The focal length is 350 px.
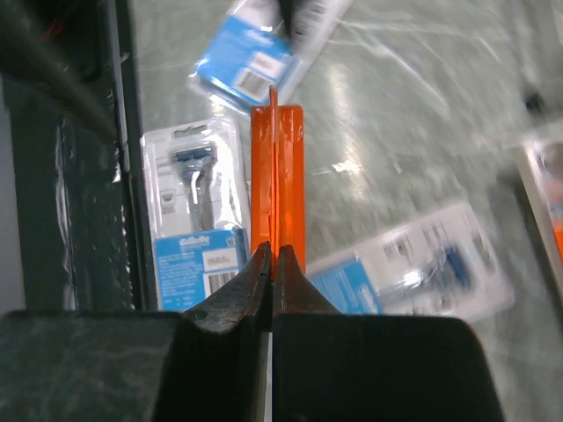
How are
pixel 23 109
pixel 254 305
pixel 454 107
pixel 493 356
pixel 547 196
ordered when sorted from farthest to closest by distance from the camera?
pixel 23 109, pixel 454 107, pixel 493 356, pixel 547 196, pixel 254 305

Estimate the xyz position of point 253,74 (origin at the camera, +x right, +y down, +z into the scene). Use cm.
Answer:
(-3.4, -13.2, 33.8)

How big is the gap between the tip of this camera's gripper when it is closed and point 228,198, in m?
0.208

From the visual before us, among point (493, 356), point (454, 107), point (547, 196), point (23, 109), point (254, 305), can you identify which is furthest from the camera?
point (23, 109)

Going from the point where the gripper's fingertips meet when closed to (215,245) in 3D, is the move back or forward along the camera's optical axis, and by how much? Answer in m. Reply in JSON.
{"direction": "forward", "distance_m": 0.174}

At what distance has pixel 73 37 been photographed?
1.245ft

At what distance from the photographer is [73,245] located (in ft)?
1.173

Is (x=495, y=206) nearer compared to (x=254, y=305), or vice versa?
(x=254, y=305)

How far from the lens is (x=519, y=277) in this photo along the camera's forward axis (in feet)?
1.030

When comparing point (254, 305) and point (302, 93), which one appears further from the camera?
point (302, 93)

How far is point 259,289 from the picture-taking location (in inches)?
3.68

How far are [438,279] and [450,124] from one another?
0.150m

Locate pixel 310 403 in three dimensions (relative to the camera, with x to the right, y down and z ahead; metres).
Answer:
(0.002, 0.016, 0.029)

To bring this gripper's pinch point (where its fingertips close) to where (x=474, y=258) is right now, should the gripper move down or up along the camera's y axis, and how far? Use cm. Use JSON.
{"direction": "down", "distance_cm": 2.8}

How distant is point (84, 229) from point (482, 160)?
1.332 ft

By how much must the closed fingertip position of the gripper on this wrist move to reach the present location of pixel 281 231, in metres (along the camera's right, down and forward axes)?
(0.002, -0.009, -0.007)

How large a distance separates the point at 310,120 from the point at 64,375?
0.339 m

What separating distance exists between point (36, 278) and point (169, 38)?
0.291 meters

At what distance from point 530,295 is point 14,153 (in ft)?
1.777

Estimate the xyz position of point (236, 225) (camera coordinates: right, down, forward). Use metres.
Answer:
(-0.052, 0.016, 0.343)

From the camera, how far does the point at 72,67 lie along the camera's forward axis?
0.376 metres

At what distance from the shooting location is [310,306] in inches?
3.22

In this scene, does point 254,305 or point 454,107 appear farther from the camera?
point 454,107

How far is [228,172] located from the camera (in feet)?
1.151

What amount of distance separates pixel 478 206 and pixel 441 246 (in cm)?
5.3

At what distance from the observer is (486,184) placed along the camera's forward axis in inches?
12.83

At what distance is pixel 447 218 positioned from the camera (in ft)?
1.068
